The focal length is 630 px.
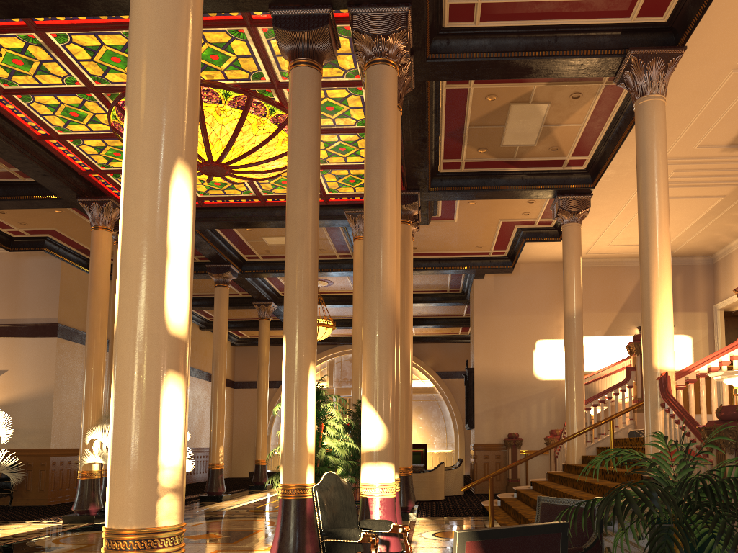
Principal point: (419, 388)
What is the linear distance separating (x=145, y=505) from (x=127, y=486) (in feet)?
0.39

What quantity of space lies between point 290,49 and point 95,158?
558cm

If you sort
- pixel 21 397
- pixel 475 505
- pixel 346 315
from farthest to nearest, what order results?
pixel 346 315, pixel 21 397, pixel 475 505

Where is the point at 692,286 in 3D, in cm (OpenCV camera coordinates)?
(738, -276, 1698)

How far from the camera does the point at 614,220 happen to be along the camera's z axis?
554 inches

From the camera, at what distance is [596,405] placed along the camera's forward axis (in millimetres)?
11471

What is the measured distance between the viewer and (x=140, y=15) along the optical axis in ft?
10.1

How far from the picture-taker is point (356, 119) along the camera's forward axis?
9.41 meters

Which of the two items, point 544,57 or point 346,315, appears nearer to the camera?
point 544,57

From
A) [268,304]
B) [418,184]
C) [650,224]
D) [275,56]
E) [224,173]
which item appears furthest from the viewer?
[268,304]

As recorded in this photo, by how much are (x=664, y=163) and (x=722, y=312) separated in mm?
10623

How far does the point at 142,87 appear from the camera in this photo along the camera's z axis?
9.99 ft

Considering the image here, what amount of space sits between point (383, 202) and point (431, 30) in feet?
7.86

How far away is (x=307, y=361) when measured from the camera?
6402 millimetres

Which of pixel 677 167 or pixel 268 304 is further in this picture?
pixel 268 304

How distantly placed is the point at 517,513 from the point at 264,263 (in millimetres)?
10542

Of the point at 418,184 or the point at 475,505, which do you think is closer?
the point at 418,184

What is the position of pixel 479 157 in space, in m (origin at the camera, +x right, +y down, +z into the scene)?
(0.99, -3.95, 10.72)

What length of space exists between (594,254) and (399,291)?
34.9 ft

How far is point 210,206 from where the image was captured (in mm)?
12584

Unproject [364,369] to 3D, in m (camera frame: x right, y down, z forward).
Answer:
(-0.56, -0.19, 6.41)

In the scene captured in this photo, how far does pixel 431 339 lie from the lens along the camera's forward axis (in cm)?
2780

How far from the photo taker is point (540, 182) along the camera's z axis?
37.2 feet
